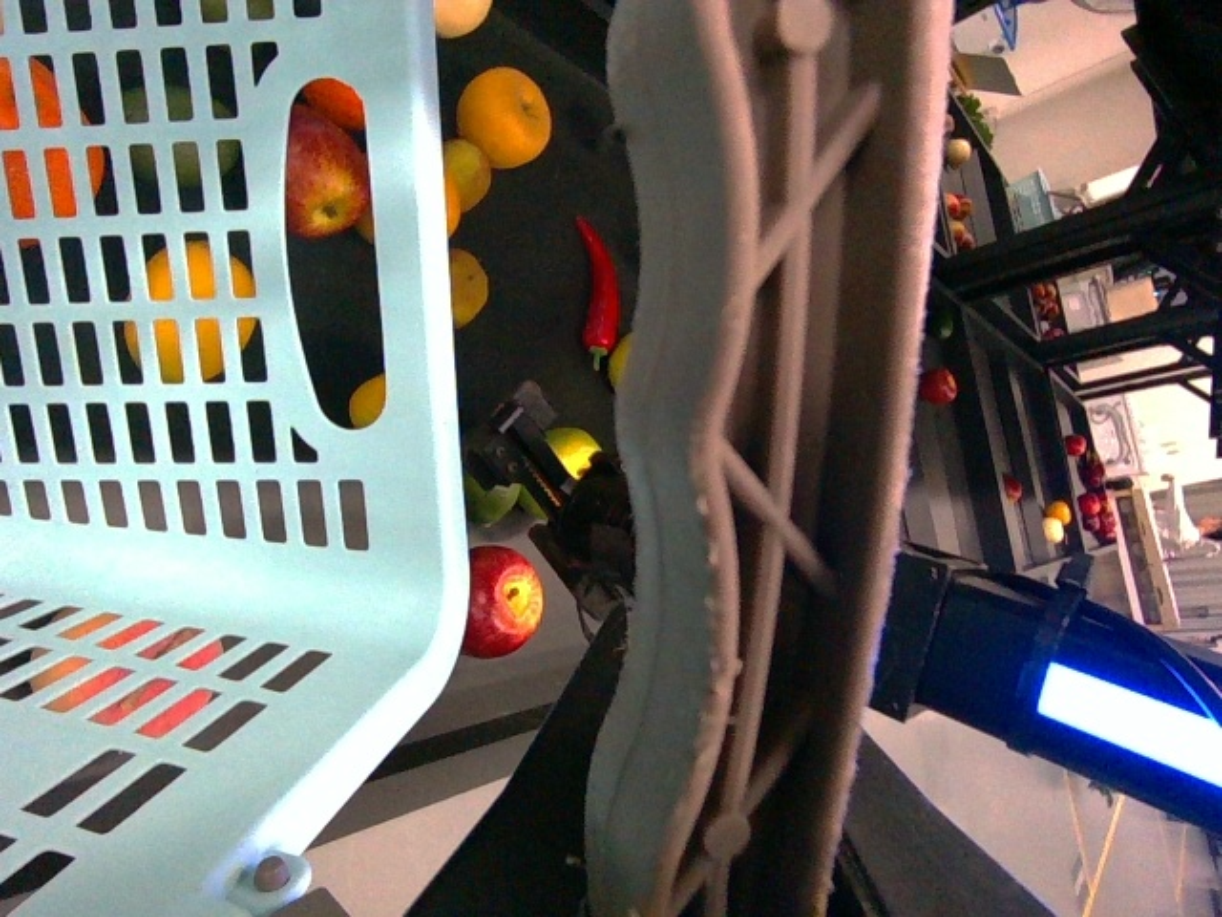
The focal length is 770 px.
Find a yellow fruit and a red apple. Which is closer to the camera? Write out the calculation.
Yellow fruit: at (503, 106), depth ≈ 63.1 cm
Red apple: at (506, 587), depth ≈ 51.7 cm
Depths: 51.7 < 63.1
Answer: red apple
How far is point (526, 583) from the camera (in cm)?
53.0
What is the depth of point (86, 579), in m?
0.259
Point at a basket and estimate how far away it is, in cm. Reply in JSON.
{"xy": [252, 654], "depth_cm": 23.2}
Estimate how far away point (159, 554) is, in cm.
25.6
